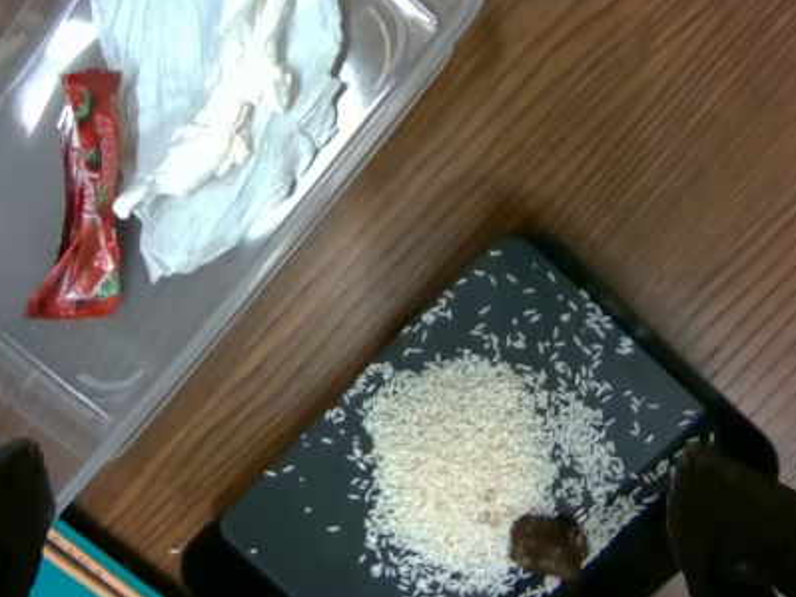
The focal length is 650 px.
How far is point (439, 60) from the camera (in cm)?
32.9
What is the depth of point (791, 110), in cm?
32.1
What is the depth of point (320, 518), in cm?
37.4
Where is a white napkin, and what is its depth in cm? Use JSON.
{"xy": [214, 4], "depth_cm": 32.4}
